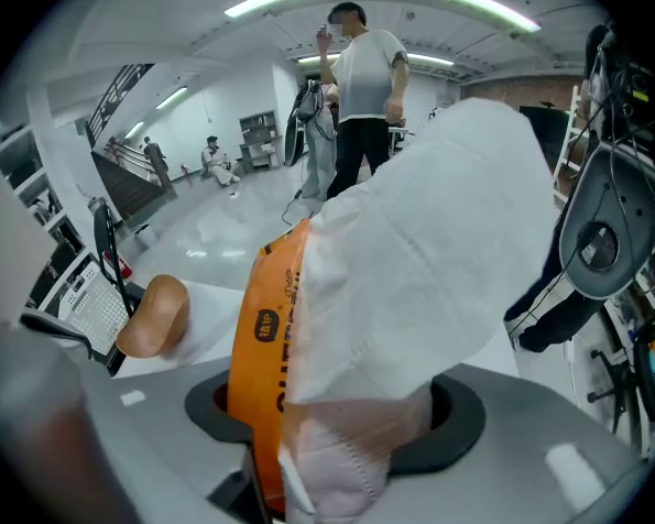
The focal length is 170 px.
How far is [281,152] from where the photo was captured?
3330 mm

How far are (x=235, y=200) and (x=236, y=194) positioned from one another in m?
0.344

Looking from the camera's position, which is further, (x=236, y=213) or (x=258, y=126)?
(x=258, y=126)

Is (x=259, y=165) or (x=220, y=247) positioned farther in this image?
(x=259, y=165)

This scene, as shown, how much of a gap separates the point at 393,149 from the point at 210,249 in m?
3.961

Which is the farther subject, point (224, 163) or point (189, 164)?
point (189, 164)

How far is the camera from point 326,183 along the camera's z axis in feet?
5.591

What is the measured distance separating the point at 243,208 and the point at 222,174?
65.28 inches

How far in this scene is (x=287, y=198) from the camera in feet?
6.493

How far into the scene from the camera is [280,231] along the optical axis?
4.692 feet

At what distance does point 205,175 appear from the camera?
3.046 m

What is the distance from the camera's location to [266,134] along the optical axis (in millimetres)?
3068

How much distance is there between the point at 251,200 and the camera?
2.099 metres

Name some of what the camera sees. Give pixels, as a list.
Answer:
- pack (266,334)

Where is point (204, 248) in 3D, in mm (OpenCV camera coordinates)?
(-1187, -141, 1398)

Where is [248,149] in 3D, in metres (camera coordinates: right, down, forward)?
(-1.852, -2.650, 3.291)

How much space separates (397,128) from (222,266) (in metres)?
2.929

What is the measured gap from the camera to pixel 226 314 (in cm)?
37.3
